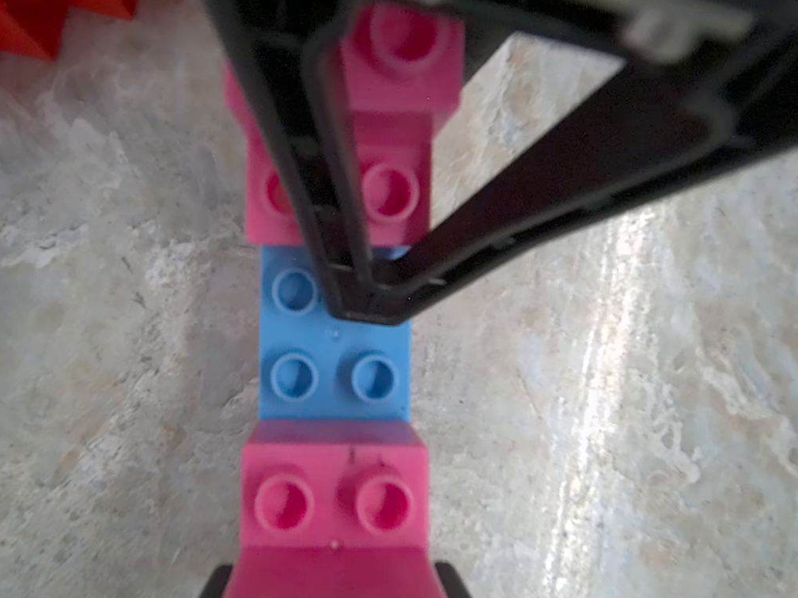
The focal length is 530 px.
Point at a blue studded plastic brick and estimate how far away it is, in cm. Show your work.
Position in the image: (331, 365)
Edge pixels: (260, 332), (410, 334)
Size in the image = sqrt((410 - 260)^2 + (334 - 332)^2) = 150 px
True size: about 3.0 cm
Depth = focal length * true size / size in the image = 530 * 3.0 / 150 = 10.6 cm
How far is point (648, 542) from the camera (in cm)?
14.6
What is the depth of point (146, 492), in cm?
14.6
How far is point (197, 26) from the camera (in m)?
0.153
